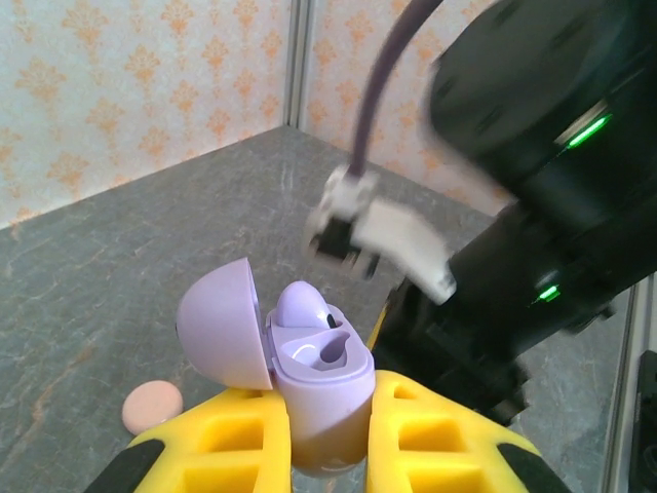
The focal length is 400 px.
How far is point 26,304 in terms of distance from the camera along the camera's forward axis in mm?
432

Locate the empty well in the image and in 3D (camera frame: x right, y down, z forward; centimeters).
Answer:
(332, 354), at (0.2, 2.4, 9.0)

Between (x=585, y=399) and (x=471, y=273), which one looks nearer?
(x=471, y=273)

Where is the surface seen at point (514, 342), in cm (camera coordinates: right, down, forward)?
(8.4, 4.2, 17.7)

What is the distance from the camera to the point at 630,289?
0.600 m

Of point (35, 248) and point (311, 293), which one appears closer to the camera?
point (311, 293)

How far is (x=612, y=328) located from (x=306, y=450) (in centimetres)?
59.4

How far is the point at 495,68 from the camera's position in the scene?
120 mm

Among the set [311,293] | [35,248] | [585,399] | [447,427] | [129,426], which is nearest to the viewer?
[447,427]

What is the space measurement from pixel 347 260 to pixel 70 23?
536 mm

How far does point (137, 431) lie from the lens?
332mm

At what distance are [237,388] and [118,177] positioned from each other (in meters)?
0.674

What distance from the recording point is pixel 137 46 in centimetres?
58.3

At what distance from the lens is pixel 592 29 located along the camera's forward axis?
98mm

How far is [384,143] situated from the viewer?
32.69 inches

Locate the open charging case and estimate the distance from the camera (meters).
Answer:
(320,381), 0.073 meters

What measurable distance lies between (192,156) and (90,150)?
7.48 inches

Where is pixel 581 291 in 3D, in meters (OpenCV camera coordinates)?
(0.104, 0.018, 0.161)

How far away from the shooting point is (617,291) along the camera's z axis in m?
0.160
